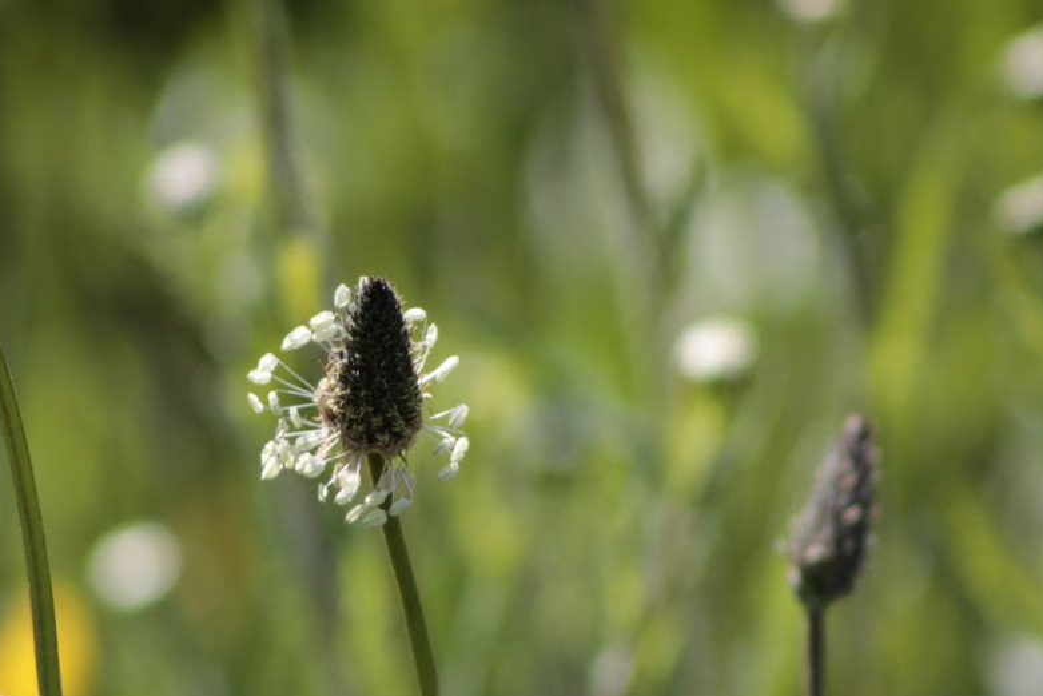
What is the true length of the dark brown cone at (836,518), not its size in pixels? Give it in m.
0.02m
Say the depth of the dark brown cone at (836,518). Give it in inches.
9in
